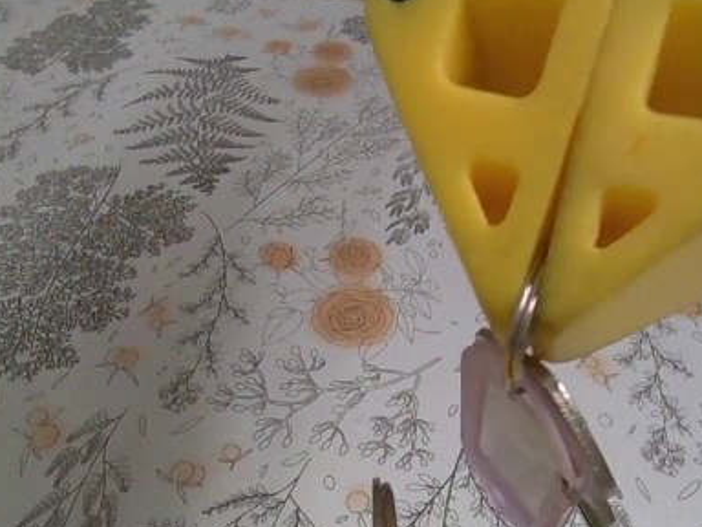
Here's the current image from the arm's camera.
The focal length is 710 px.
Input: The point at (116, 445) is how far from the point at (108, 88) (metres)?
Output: 0.284 metres
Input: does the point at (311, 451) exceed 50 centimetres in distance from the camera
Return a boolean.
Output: false
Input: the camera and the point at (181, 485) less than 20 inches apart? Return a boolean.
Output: true
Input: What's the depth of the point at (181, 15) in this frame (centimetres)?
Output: 56.7 centimetres
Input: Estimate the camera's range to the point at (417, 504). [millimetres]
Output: 264 millimetres
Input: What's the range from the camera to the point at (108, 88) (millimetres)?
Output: 485 millimetres
